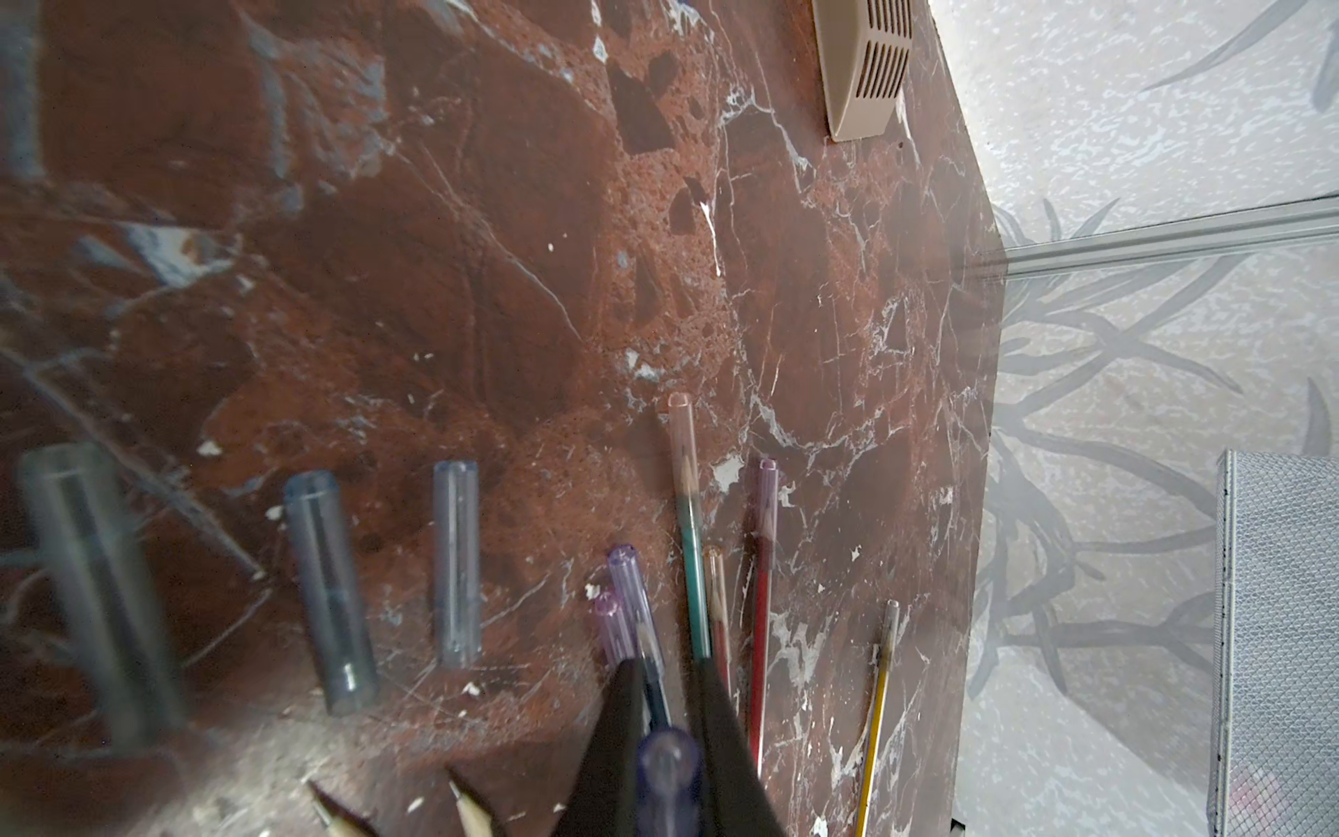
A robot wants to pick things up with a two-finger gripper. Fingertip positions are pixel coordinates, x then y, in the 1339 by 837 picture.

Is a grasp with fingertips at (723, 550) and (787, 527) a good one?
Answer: Yes

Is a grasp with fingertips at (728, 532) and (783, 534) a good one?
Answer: Yes

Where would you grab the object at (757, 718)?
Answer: [[728, 619], [776, 595]]

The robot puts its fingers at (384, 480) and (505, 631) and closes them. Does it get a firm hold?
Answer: No

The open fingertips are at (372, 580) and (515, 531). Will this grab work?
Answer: Yes

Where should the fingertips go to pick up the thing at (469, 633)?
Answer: [[379, 578], [510, 545]]

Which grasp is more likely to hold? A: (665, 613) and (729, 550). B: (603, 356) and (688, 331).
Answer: A

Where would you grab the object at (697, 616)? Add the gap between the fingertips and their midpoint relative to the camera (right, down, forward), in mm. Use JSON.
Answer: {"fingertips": [[662, 536], [707, 513]], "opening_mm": 27, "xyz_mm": [8, 39, 181]}

